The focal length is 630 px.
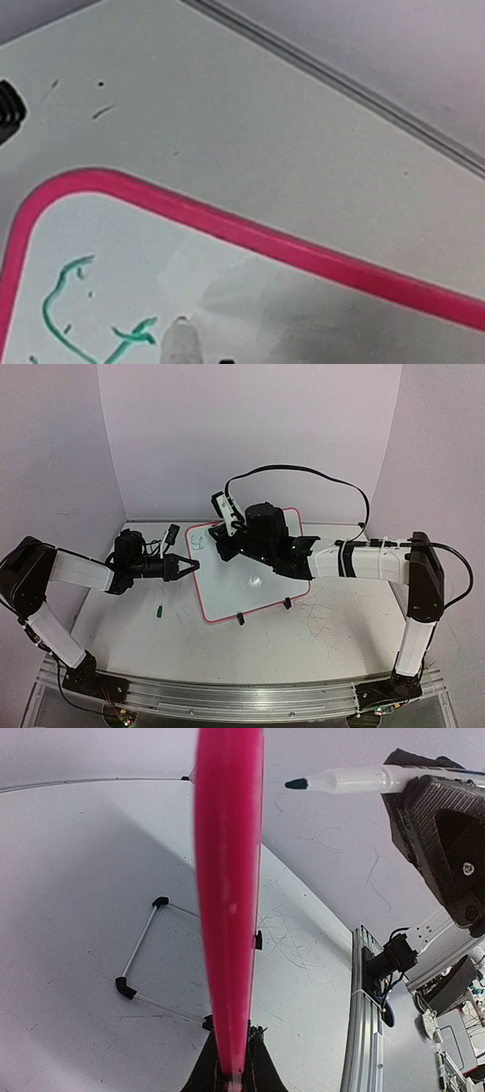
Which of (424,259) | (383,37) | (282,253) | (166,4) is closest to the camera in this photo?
(282,253)

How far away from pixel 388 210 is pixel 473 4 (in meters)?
0.195

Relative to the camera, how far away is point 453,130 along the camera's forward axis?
1.962 feet

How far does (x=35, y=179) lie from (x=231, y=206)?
0.524ft

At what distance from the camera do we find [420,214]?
508 millimetres

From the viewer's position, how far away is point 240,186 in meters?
0.510

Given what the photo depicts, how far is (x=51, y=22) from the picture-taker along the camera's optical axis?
2.244ft

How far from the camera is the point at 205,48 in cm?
64.3

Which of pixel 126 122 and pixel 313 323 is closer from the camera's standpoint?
pixel 313 323

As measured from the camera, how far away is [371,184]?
1.730 feet

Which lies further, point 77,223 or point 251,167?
point 251,167

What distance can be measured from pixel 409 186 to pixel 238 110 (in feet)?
0.559

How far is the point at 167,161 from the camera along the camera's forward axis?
1.710 ft

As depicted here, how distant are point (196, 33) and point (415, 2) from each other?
236mm

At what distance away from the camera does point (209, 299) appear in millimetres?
157

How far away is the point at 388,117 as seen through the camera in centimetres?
59.9

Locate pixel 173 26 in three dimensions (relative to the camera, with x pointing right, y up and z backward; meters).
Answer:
(-0.075, 0.169, -0.665)

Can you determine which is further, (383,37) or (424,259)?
(383,37)

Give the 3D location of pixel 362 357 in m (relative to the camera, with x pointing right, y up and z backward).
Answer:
(0.030, -0.043, -0.149)

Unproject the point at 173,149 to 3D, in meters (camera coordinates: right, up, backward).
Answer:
(-0.059, 0.027, -0.531)

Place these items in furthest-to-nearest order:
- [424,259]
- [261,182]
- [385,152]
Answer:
[385,152] → [261,182] → [424,259]

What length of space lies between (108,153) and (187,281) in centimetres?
37.9

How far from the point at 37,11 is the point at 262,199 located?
0.354m
